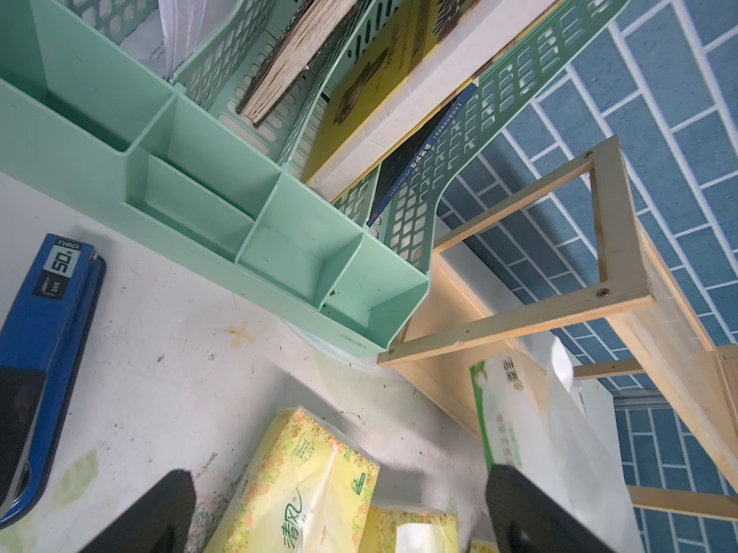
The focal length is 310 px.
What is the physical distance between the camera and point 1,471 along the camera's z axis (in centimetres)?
12.3

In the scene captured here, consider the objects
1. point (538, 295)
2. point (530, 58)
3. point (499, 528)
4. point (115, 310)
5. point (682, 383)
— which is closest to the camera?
point (499, 528)

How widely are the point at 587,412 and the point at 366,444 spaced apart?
585mm

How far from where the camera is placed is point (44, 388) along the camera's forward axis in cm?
14.3

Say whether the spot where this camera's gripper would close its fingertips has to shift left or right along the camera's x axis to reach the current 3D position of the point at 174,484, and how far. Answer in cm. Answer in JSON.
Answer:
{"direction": "left", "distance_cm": 4.4}

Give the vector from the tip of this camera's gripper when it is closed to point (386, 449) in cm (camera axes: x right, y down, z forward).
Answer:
(2.6, 11.5, 22.7)

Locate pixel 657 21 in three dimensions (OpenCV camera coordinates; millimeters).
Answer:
(272, -226, 341)

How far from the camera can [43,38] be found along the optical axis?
7.31 inches

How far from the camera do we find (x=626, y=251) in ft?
0.72

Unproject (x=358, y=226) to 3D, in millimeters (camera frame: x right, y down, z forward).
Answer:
(-11, -39, 268)

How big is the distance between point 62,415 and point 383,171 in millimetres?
337

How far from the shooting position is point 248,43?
0.35 meters

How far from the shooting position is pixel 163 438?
202 mm

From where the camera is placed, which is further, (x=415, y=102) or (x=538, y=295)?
(x=538, y=295)

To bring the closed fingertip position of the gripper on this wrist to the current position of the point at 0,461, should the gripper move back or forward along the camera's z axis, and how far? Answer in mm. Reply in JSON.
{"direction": "forward", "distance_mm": 32}

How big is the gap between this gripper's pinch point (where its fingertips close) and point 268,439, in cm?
16.4

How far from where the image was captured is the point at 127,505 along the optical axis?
179 mm

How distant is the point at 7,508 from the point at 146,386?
88 millimetres

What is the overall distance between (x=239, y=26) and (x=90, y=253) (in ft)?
0.75

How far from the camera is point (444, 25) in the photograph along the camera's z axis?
0.775ft

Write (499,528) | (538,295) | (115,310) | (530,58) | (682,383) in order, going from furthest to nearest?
1. (538,295)
2. (530,58)
3. (682,383)
4. (115,310)
5. (499,528)

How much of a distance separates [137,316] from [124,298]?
16mm

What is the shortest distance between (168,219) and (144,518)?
0.764ft

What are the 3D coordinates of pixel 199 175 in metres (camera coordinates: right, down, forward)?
(-0.143, -0.078, 0.252)

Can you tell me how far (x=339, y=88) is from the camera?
1.359ft

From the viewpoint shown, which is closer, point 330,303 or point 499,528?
point 499,528
